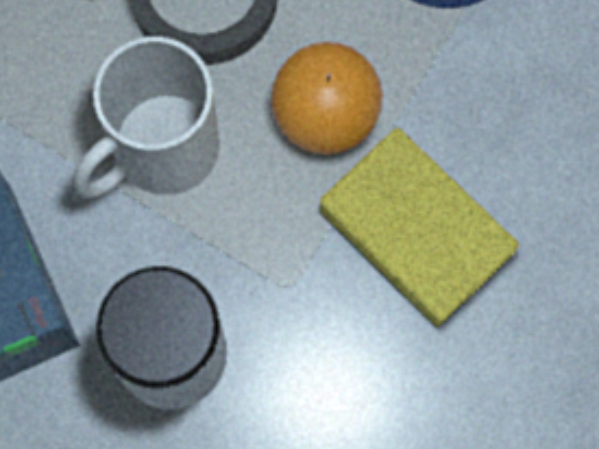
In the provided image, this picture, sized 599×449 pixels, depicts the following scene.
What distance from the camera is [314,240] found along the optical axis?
3.097ft

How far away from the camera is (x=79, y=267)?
0.941m

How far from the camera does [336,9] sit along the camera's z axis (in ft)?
3.232

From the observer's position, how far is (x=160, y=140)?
0.956 m

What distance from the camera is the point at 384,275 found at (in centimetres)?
93.3
